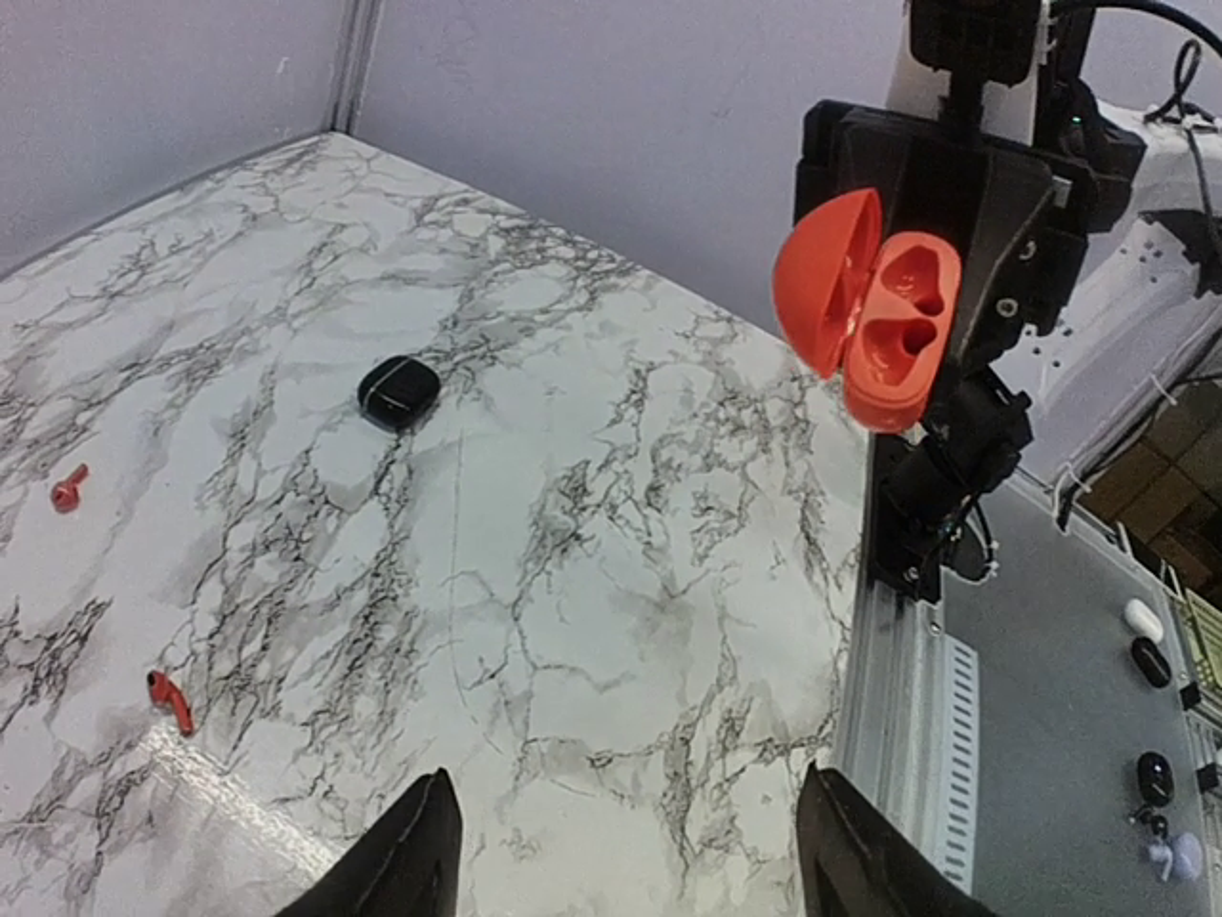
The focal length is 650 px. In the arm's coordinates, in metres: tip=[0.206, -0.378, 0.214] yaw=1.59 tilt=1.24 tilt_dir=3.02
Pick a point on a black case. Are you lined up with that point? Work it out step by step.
Black case: pixel (398, 392)
Spot straight below the gripper: (462, 910)
Error right in the picture ≈ -0.085 m
Error up in the picture ≈ 0.281 m
Picture right, in the arm's axes = (cos(yaw), sin(yaw)) = (cos(1.59), sin(1.59)) = (-0.019, 1.000)
Picture up, in the arm's axes = (-sin(yaw), cos(yaw)) = (-1.000, -0.019)
Move = error right × picture right + error up × picture up = -0.085 × (-0.019, 1.000) + 0.281 × (-1.000, -0.019) = (-0.279, -0.090) m
New position = tip + move = (0.206, -0.378) + (-0.279, -0.090) = (-0.073, -0.468) m
Length of the move = √((-0.279)² + (-0.090)²) = 0.293 m
Lined up (within 0.02 m)? 0.293 ≥ 0.02, so no
